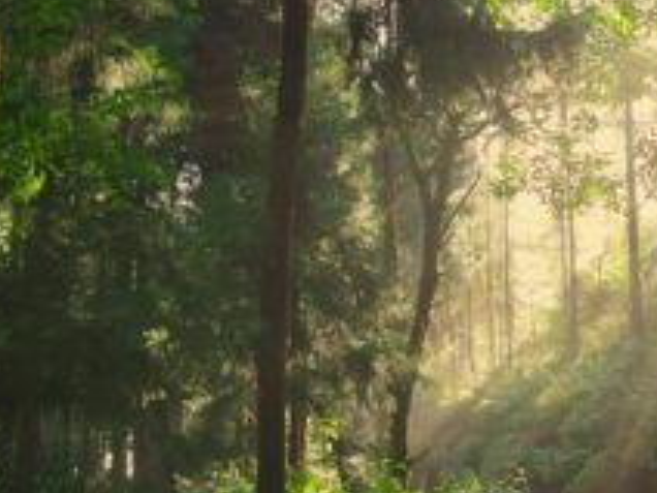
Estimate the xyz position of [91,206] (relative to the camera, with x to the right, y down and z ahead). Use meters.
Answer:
(-2.25, -0.37, 12.40)

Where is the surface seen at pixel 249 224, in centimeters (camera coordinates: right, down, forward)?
(-99, -27, 1638)

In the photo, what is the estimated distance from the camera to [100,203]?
12.5 metres

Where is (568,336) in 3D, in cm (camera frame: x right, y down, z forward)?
(1090, 407, 5245)

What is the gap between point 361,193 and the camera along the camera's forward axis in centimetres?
2205

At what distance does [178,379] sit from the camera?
15.3 m

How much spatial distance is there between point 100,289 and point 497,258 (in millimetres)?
53634

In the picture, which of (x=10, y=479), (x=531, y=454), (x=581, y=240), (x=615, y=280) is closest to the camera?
(x=10, y=479)

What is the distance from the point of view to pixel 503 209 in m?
64.5

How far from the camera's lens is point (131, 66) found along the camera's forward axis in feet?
50.0

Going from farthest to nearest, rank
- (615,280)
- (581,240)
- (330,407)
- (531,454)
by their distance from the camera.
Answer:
1. (581,240)
2. (615,280)
3. (531,454)
4. (330,407)

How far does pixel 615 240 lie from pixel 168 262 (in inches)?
1697

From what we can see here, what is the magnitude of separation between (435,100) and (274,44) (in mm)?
4850

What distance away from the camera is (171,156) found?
18.4 metres

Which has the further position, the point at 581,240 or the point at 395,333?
the point at 581,240

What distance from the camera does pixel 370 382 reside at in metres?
20.6

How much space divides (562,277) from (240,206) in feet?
157

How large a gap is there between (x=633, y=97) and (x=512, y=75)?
53.0ft

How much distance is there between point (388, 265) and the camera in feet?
82.7

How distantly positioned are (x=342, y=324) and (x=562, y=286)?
43.2 metres

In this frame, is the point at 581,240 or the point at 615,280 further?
the point at 581,240

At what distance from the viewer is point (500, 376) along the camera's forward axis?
5465 cm
